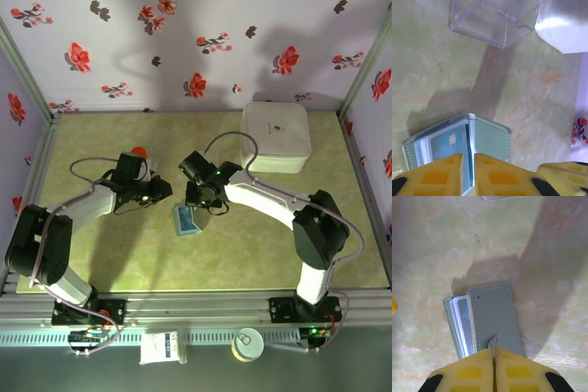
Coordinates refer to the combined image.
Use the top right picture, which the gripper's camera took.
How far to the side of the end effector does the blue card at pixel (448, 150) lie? 22mm left
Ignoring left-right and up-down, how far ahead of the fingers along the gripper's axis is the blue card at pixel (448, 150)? 55mm
